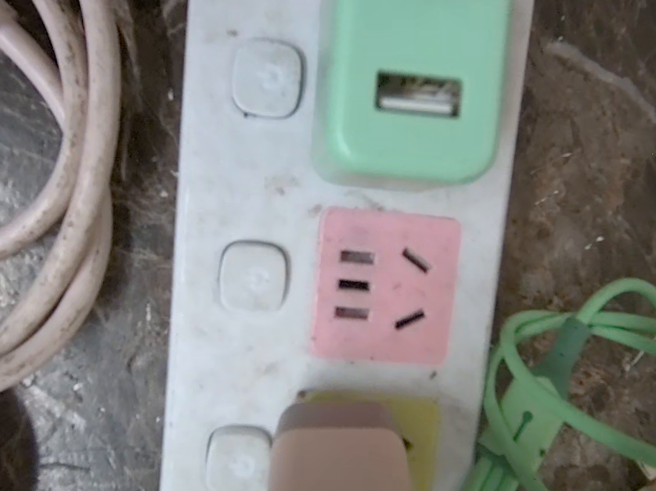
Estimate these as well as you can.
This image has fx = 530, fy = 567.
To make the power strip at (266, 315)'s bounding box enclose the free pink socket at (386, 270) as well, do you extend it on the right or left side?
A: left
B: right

B

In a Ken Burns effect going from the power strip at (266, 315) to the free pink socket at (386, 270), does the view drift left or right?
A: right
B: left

A

